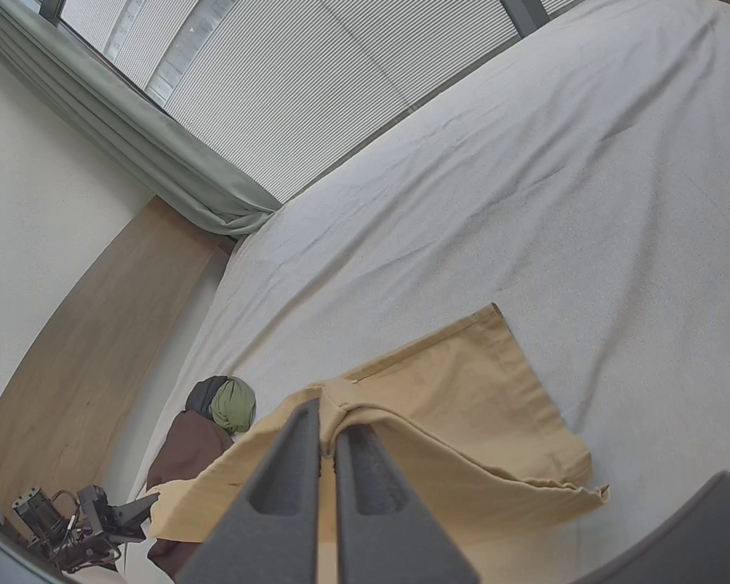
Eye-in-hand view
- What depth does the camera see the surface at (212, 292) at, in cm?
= 124.2
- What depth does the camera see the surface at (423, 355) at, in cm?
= 36.3
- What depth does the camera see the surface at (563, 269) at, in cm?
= 30.6
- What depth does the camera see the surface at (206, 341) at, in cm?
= 88.5
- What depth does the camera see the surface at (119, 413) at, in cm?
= 71.3
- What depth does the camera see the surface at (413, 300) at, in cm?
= 43.8
